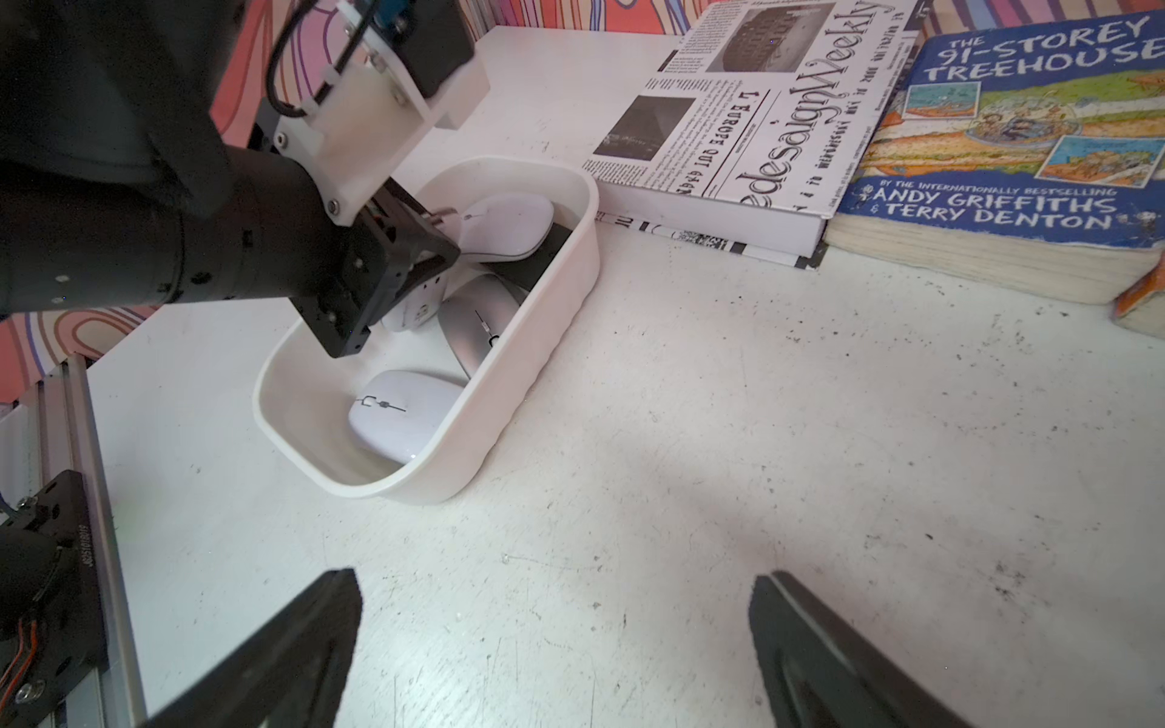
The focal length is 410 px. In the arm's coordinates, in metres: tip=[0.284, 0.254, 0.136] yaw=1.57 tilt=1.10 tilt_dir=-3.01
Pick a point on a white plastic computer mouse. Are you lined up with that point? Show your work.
White plastic computer mouse: at (402, 405)
Going straight down, the gripper lands at: (629, 636)
Offset right in the picture ≈ -0.142 m
Offset up in the picture ≈ 0.126 m
Picture right, in the arm's axes = (cos(yaw), sin(yaw)) = (cos(1.57), sin(1.57)) = (0.001, 1.000)
Picture up, in the arm's axes = (-sin(yaw), cos(yaw)) = (-1.000, 0.001)
Move = offset right * picture right + offset up * picture up = -0.142 * (0.001, 1.000) + 0.126 * (-1.000, 0.001) = (-0.126, -0.142) m
Goal = tip + move = (0.284, 0.254) + (-0.126, -0.142) = (0.158, 0.112) m
Length of the move = sqrt((-0.126)^2 + (-0.142)^2) = 0.190 m
Lined up (within 0.02 m)? 0.190 >= 0.02, so no
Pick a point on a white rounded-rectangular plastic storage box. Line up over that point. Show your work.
White rounded-rectangular plastic storage box: at (309, 385)
Going straight down, the gripper lands at: (629, 636)
Offset right in the picture ≈ -0.222 m
Offset up in the picture ≈ 0.149 m
Picture right, in the arm's axes = (cos(yaw), sin(yaw)) = (cos(1.57), sin(1.57)) = (0.001, 1.000)
Picture up, in the arm's axes = (-sin(yaw), cos(yaw)) = (-1.000, 0.001)
Move = offset right * picture right + offset up * picture up = -0.222 * (0.001, 1.000) + 0.149 * (-1.000, 0.001) = (-0.149, -0.222) m
Goal = tip + move = (0.284, 0.254) + (-0.149, -0.222) = (0.135, 0.032) m
Length of the move = sqrt((-0.149)^2 + (-0.222)^2) = 0.267 m
Lined up before moving (within 0.02 m)? 0.267 >= 0.02, so no
